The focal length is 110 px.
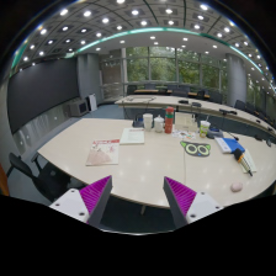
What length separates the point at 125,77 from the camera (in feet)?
16.007

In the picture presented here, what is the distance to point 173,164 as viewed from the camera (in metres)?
0.585

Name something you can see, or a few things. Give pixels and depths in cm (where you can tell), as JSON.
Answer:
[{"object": "dark chair", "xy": [31, 173]}, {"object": "booklet", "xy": [104, 152], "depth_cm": 71.0}, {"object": "large pale oval table", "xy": [136, 166], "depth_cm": 58.6}]

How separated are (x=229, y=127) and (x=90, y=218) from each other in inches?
119.76

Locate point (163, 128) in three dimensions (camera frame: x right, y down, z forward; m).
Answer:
(0.222, -0.079, 0.939)

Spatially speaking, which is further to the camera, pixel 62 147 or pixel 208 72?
pixel 208 72

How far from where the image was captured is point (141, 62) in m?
4.367

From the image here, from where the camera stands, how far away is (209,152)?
642mm

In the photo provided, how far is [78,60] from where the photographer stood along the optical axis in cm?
332.0

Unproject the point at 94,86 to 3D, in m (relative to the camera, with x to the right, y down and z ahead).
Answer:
(-2.198, -2.543, 4.650)

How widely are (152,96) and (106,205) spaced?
2460 millimetres

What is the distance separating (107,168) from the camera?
0.582 metres

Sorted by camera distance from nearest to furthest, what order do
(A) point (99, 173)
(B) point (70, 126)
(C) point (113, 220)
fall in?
(A) point (99, 173) → (C) point (113, 220) → (B) point (70, 126)

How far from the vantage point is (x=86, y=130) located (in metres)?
1.045

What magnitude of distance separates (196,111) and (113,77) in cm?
474.1

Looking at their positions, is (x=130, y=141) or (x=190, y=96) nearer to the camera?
(x=130, y=141)

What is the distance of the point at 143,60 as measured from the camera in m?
4.307
